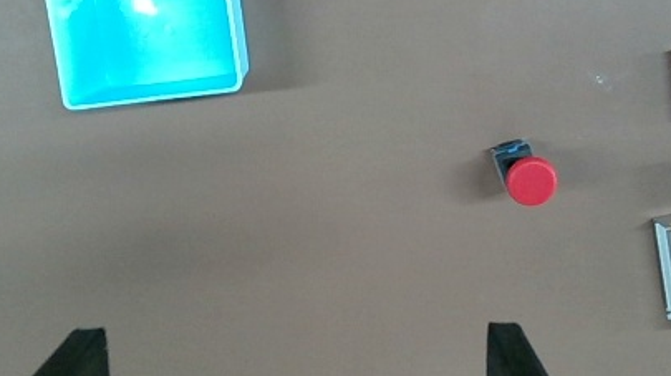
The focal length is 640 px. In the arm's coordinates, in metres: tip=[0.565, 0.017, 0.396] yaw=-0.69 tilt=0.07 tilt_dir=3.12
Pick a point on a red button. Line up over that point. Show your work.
Red button: pixel (527, 178)
Going straight down, the gripper lands at: (355, 108)
Gap right in the picture ≈ 0.134 m
Gap up in the picture ≈ -0.045 m
Picture right, in the arm's axes = (cos(yaw), sin(yaw)) = (cos(-0.69), sin(-0.69)) = (0.771, -0.637)
Picture up, in the arm's axes = (-sin(yaw), cos(yaw)) = (0.637, 0.771)
Move = gap right · picture right + gap up · picture up = 0.134 · (0.771, -0.637) + (-0.045) · (0.637, 0.771) = (0.075, -0.120) m
Goal = tip + move = (0.565, 0.017) + (0.075, -0.120) = (0.640, -0.103) m
Length of the move = √(0.075² + (-0.120)²) = 0.142 m
Lined up before the move (within 0.02 m)? 0.142 ≥ 0.02, so no
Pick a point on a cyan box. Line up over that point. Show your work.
Cyan box: pixel (234, 22)
Going straight down, the gripper lands at: (355, 108)
Gap right in the picture ≈ -0.091 m
Gap up in the picture ≈ 0.078 m
Picture right, in the arm's axes = (cos(yaw), sin(yaw)) = (cos(-0.69), sin(-0.69)) = (0.771, -0.637)
Picture up, in the arm's axes = (-sin(yaw), cos(yaw)) = (0.637, 0.771)
Move = gap right · picture right + gap up · picture up = -0.091 · (0.771, -0.637) + 0.078 · (0.637, 0.771) = (-0.020, 0.118) m
Goal = tip + move = (0.565, 0.017) + (-0.020, 0.118) = (0.545, 0.135) m
Length of the move = √((-0.020)² + 0.118²) = 0.120 m
Lined up before the move (within 0.02 m)? 0.120 ≥ 0.02, so no
